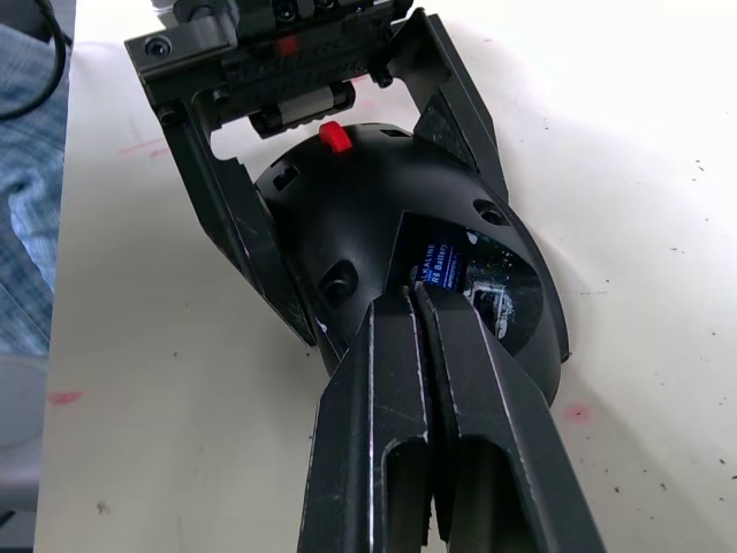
camera-to-spot at (478, 234) distance:
0.114 m
the spot at (552, 194) vs the spot at (210, 77) farther:
the spot at (552, 194)
sensor-to-spot at (422, 286) distance:
0.094 m
deeper of the spot at (298, 257) and the spot at (450, 406):
the spot at (298, 257)
the spot at (298, 257) ↔ the spot at (210, 77) distance:
0.053 m
camera depth of the spot at (364, 146):
0.131 m
